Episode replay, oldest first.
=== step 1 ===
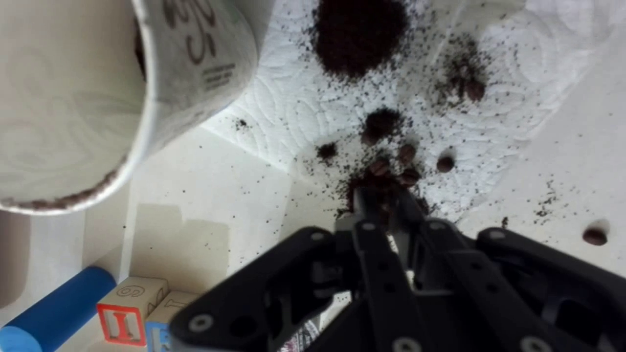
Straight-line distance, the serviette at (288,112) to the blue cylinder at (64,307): 0.18 m.
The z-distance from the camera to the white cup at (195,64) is 0.10 m.
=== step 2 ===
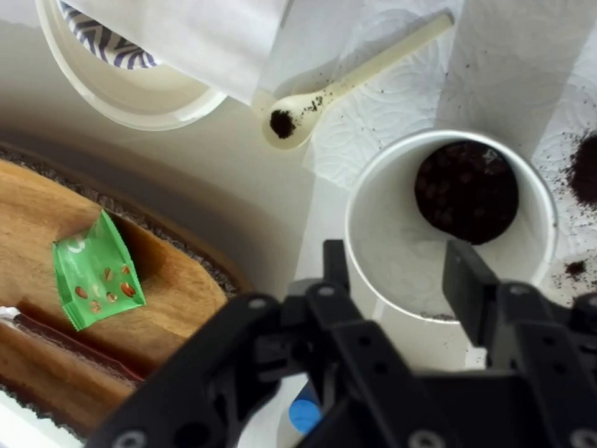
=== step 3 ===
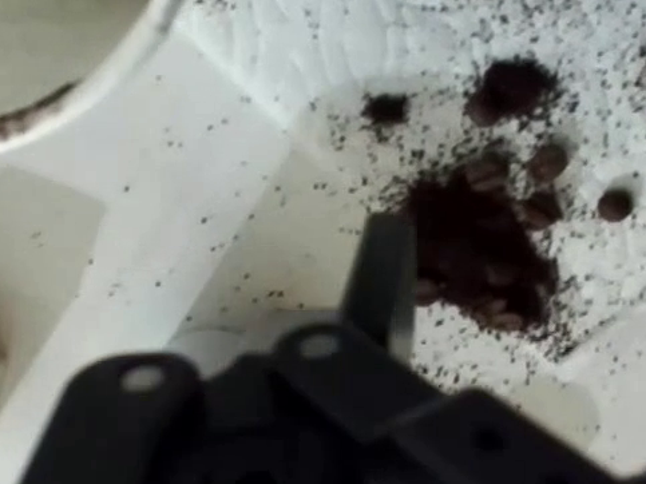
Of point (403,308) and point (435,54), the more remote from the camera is point (435,54).
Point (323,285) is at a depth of 0.27 m.
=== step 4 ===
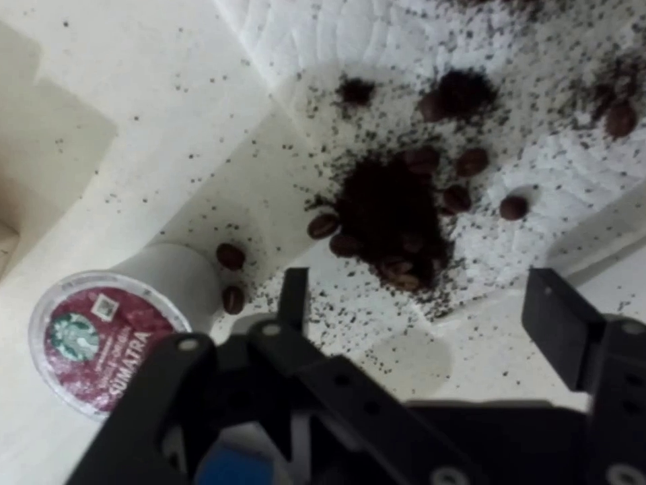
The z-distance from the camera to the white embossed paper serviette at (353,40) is 0.15 m.
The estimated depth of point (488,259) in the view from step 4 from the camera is 0.17 m.
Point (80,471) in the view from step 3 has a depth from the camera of 0.10 m.
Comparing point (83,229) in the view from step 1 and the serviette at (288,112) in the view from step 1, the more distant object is point (83,229) in the view from step 1.
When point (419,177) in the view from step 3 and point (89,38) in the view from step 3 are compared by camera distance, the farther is point (419,177) in the view from step 3.
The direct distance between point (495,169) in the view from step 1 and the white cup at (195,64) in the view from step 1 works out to 0.15 m.
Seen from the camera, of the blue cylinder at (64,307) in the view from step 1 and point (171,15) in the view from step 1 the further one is the blue cylinder at (64,307) in the view from step 1.
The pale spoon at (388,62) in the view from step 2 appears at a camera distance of 0.29 m.
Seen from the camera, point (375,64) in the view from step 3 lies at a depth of 0.24 m.
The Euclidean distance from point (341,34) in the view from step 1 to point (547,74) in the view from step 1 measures 0.10 m.
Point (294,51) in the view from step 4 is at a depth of 0.15 m.
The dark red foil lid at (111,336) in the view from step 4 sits 0.14 m from the camera.
